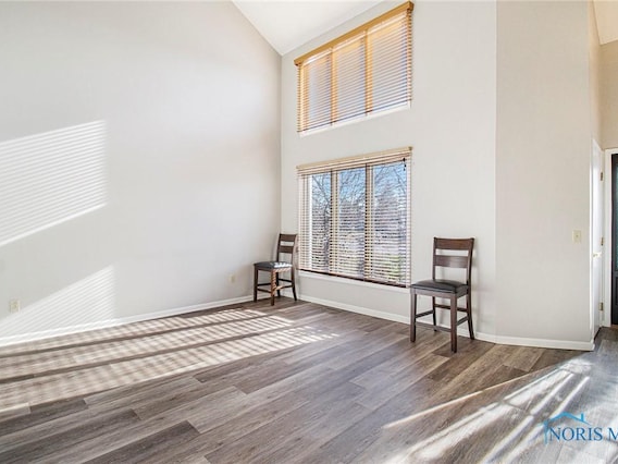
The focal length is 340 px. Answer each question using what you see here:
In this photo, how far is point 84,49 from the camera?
3.76m

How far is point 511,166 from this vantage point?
10.7 ft

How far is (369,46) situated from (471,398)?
13.5 ft

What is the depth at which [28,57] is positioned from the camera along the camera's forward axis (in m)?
3.45

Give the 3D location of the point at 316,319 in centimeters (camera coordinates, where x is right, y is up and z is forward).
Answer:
(9, -109, 419)

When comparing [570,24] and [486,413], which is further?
[570,24]

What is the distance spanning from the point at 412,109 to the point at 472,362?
2751 millimetres

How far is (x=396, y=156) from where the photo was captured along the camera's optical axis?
406 centimetres

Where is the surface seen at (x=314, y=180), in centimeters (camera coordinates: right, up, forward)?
(9, 78, 511)

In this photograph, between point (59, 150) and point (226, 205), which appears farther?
point (226, 205)

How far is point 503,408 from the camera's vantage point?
2.14 metres

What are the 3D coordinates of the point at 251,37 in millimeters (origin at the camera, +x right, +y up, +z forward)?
(-875, 2982, 5189)

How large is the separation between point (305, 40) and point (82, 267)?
4.36 meters

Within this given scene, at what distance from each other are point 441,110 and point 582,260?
2.00 m

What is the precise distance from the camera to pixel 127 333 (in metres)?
3.70

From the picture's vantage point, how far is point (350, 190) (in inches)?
182

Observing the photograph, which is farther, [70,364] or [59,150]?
[59,150]

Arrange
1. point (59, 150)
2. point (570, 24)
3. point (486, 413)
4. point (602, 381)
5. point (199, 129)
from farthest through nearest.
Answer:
point (199, 129)
point (59, 150)
point (570, 24)
point (602, 381)
point (486, 413)

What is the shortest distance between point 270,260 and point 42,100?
343 centimetres

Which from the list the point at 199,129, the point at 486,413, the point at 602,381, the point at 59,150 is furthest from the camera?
the point at 199,129

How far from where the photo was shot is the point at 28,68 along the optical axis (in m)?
3.45

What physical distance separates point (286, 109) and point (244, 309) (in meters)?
3.23

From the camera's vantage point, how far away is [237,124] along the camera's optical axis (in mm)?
5050
